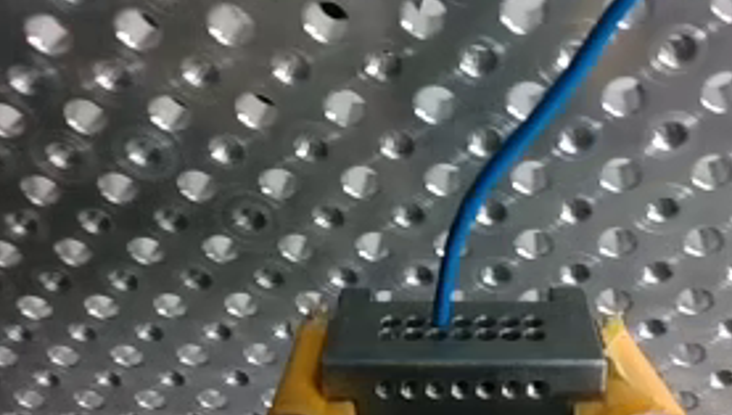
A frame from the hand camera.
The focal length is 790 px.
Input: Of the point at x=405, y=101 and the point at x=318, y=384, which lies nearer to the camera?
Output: The point at x=318, y=384
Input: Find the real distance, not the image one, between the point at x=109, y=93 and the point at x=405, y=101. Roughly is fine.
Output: 0.07 m
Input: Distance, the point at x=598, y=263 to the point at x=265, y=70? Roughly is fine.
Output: 0.09 m
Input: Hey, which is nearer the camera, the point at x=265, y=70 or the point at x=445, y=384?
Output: The point at x=445, y=384
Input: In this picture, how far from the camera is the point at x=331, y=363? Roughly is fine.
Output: 0.11 m
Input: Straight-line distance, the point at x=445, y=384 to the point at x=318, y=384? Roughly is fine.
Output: 0.02 m
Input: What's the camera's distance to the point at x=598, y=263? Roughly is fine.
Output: 0.19 m
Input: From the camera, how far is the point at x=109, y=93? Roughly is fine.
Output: 0.18 m
